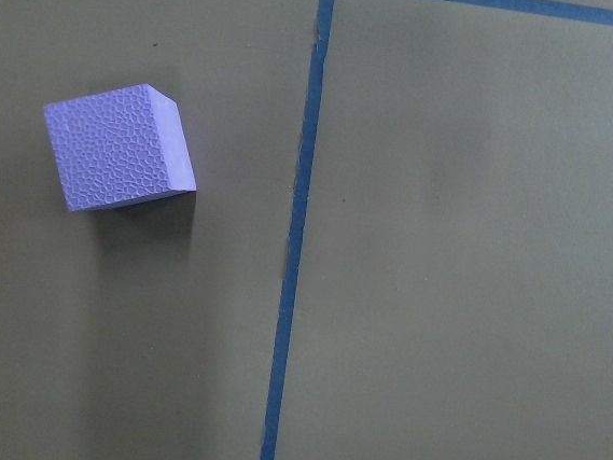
Question: Compared to the point at (91,105), how much farther from the lens is the point at (311,107)? (in cm)
Answer: 5.8 cm

Question: In this image, which is closer: the purple block located at (116,150) or the point at (50,380)?
Answer: The purple block located at (116,150)

Question: Tell me the distance from the viewpoint to the point at (113,284). (in cm)
Answer: 34.8 cm

Question: How far away from the viewer does the point at (23,321) sit? (in cm)
Answer: 35.0 cm

Question: The point at (175,91) is how far from the camera? (in cm)
Answer: 33.8 cm

Question: Find the distance between the point at (91,105) and the purple block located at (116,150). (in cm)
Answer: 2.8 cm

Question: What's the distance from my viewpoint to the point at (358,309)? (in cm)
Answer: 34.8 cm

